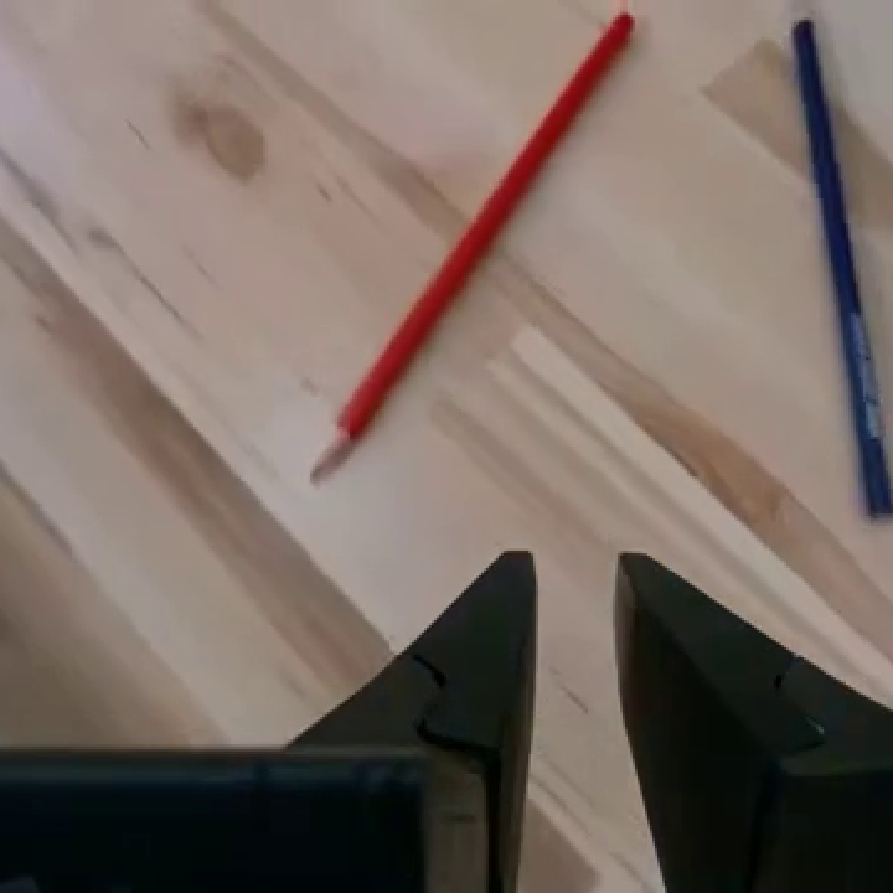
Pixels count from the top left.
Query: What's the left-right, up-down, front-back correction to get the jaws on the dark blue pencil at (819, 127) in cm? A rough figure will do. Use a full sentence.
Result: The move that takes the tool tip to the dark blue pencil at (819, 127), in its own frame, is 8 centimetres to the right, 7 centimetres up and 17 centimetres forward.
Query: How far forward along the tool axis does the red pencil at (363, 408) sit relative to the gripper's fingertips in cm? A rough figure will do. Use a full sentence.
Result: The approach depth from the fingertips to the red pencil at (363, 408) is about 11 centimetres.
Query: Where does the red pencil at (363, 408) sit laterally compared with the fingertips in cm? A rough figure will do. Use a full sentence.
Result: The side offset from the fingertips to the red pencil at (363, 408) works out to 5 centimetres to the left.
